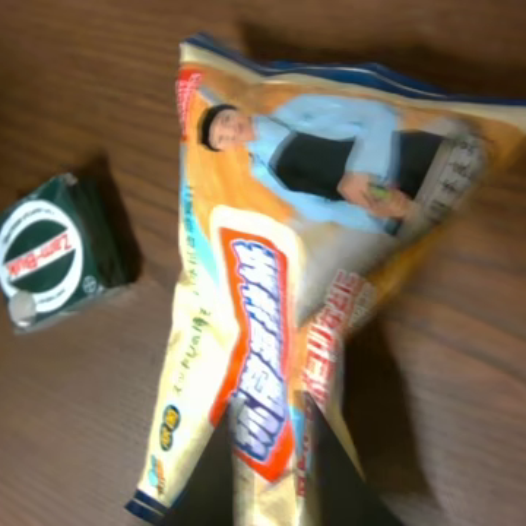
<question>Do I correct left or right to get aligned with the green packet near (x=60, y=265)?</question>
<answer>left</answer>
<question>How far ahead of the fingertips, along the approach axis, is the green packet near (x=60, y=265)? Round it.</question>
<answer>about 0.14 m</answer>
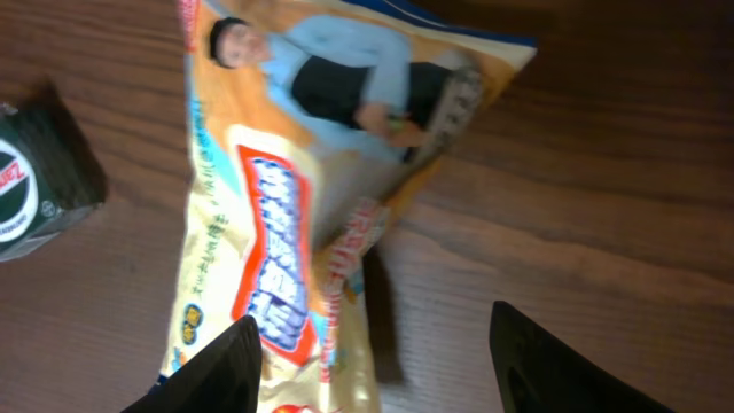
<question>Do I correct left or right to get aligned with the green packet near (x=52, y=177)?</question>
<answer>left</answer>
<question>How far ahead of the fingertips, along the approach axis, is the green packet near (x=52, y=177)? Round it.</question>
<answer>about 0.10 m</answer>
